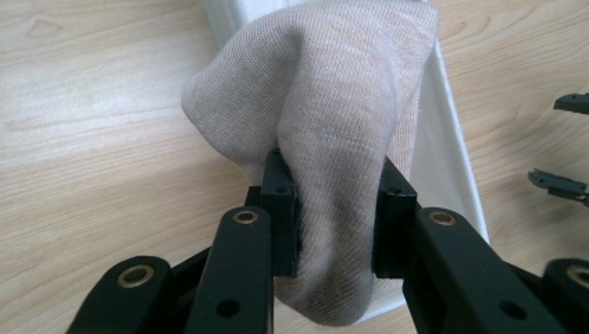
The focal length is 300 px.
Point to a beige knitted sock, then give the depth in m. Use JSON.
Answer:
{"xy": [327, 110], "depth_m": 0.080}

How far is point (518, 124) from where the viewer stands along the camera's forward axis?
33.4 centimetres

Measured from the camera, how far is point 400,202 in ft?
0.264

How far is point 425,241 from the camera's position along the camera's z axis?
0.226 feet

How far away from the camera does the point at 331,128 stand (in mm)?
80

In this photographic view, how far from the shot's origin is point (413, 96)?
0.357ft

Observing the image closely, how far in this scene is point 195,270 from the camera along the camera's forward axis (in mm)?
71

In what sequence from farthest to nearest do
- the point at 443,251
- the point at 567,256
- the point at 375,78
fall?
1. the point at 567,256
2. the point at 375,78
3. the point at 443,251

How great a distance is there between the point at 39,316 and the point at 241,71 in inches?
9.11

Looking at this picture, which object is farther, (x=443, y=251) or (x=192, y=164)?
(x=192, y=164)

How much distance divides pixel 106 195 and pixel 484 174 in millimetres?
355

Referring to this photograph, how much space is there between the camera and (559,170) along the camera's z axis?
35.2cm

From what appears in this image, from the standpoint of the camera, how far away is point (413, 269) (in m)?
0.076

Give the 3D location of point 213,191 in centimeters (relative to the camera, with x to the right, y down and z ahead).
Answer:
(-6.2, 1.9, 23.5)

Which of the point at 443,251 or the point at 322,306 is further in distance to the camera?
the point at 322,306

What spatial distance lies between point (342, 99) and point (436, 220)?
1.53 inches

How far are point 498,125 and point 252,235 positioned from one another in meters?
0.351

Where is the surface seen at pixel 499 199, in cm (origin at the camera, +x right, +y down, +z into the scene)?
(22.6, 3.6, 32.7)
